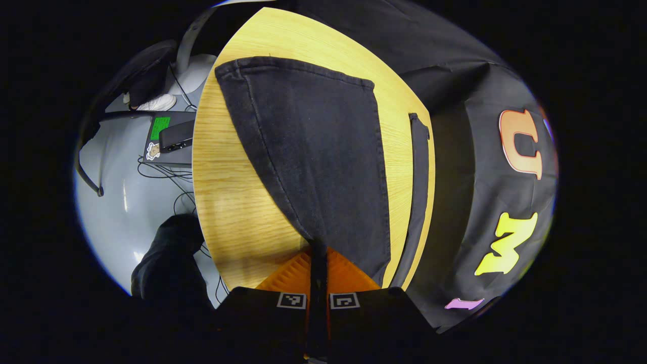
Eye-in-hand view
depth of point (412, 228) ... 0.39 m
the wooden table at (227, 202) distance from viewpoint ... 0.10 m
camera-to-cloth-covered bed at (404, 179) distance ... Not found
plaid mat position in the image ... Not in view
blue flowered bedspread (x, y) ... No blue flowered bedspread visible
